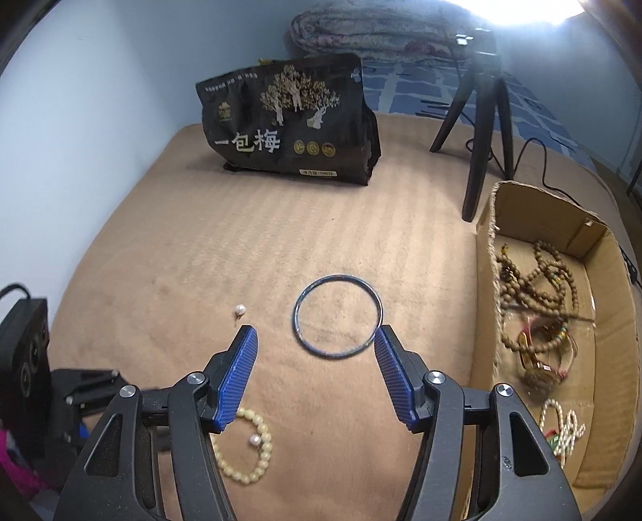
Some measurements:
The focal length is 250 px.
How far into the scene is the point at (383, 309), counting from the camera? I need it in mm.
I'd estimate 185 mm.
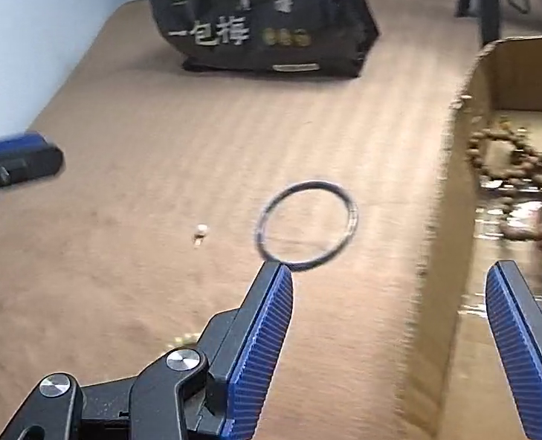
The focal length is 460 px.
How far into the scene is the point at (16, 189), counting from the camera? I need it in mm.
I'd estimate 510 mm.
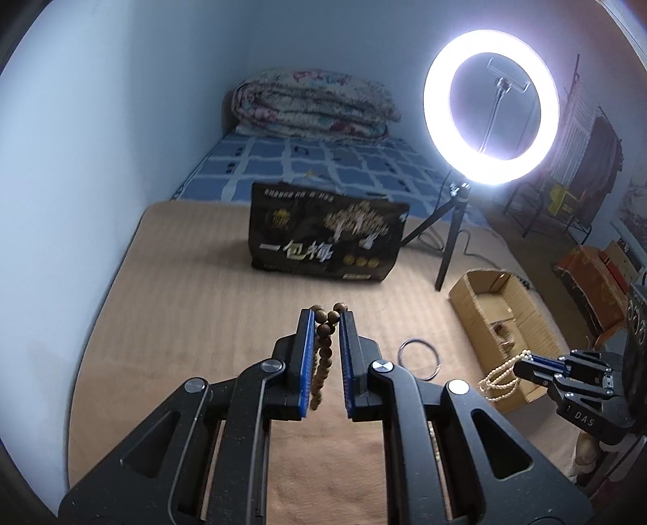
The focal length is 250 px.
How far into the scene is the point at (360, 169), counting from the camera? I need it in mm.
I'd estimate 852 mm.
